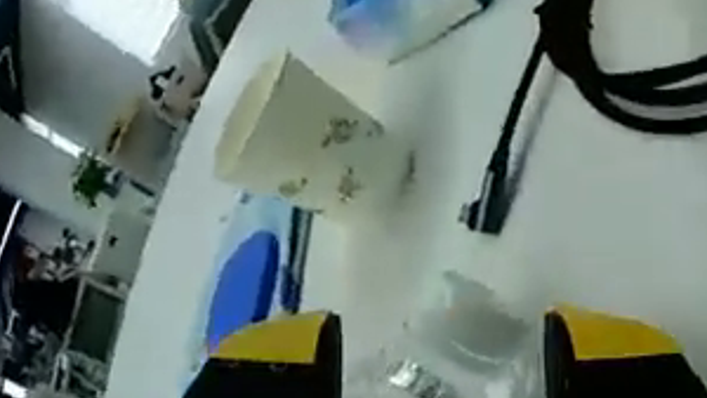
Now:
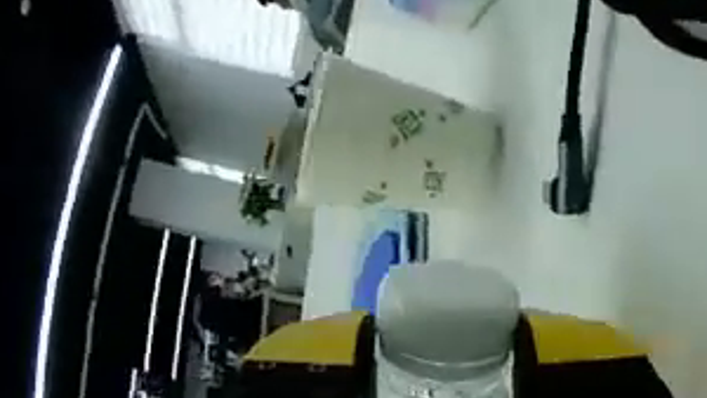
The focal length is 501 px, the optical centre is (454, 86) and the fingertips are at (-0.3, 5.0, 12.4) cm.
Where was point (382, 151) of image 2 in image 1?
[311, 151]
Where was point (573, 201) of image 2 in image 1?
[491, 222]
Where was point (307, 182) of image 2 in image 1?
[210, 166]
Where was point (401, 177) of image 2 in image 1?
[321, 177]
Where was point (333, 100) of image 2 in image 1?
[281, 91]
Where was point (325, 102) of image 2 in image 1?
[275, 92]
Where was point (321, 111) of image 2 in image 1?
[269, 100]
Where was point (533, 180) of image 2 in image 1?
[444, 201]
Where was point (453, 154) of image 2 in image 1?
[370, 167]
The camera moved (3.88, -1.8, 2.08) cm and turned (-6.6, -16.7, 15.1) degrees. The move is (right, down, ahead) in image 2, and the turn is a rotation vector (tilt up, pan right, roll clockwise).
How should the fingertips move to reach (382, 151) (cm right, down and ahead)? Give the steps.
Same point in image 1: (311, 151)
Lens distortion: small
With the camera's turn undone = (311, 151) rotated by (6.6, 16.7, -15.1) degrees = (473, 107)
Parallax in x = 473 - 382 = 91 px
Pixels from centre = 473 - 454 = 19 px
Depth = (focal length × move right - pixels from centre × move ahead) / parallax = (501 × 3.88 - 19 × 2.08) / 91 = (1943.88 - 39.52) / 91 = 1904.36 / 91 = 20.9 cm
Right of the camera = (x - centre x) × depth / focal length = (382 - 454) × 20.9 / 501 = -3.0 cm
Down from the camera = (y - centre y) × depth / focal length = (151 - 86) × 20.9 / 501 = 2.7 cm
Offset = (right, down, depth) - fingertips = (-3.0, 2.7, 20.9) - (-0.3, 5.0, 12.4) = (-2.7, -2.3, 8.5) cm
If I closed now, would that point be between the fingertips? no
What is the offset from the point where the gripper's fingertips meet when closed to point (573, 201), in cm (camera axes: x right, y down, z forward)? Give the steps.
Same point in image 1: (491, 222)
Lens distortion: small
With the camera's turn undone = (491, 222) rotated by (6.6, 16.7, -15.1) degrees = (671, 135)
Parallax in x = 671 - 573 = 98 px
Pixels from centre = 671 - 454 = 217 px
Depth = (focal length × move right - pixels from centre × move ahead) / parallax = (501 × 3.88 - 217 × 2.08) / 98 = (1943.88 - 451.36) / 98 = 1492.52 / 98 = 15.2 cm
Right of the camera ≈ 3.8 cm
Down from the camera ≈ 3.6 cm
Offset = (right, down, depth) - fingertips = (3.8, 3.6, 15.2) - (-0.3, 5.0, 12.4) = (4.1, -1.4, 2.8) cm
If I closed now, would that point be between the fingertips? no
